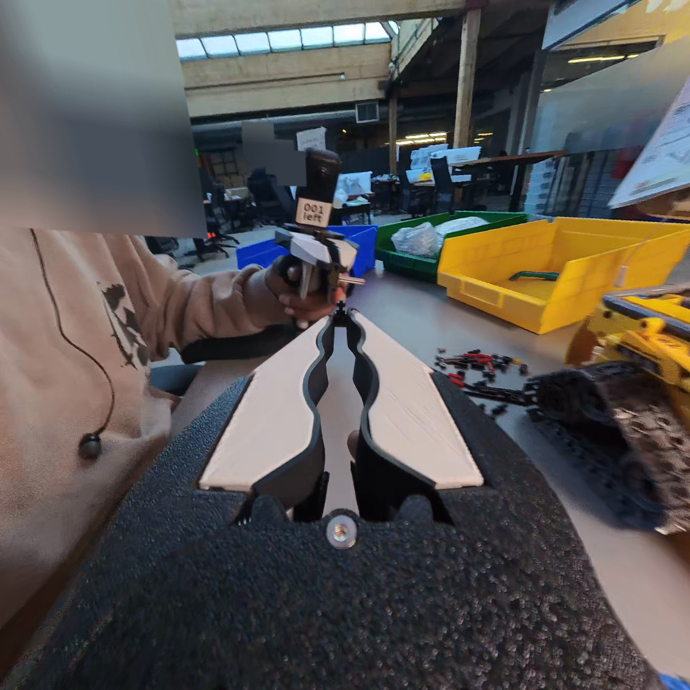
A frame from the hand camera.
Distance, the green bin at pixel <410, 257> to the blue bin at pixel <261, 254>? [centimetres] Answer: 33.8 cm
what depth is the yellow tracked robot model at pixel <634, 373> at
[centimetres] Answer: 19.1 cm
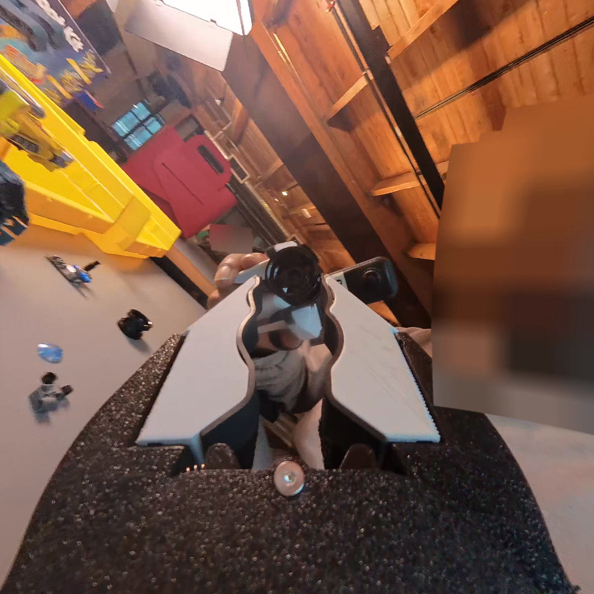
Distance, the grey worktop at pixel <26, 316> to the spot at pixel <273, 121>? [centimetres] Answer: 451.0 cm
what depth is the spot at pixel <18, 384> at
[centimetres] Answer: 15.8 cm
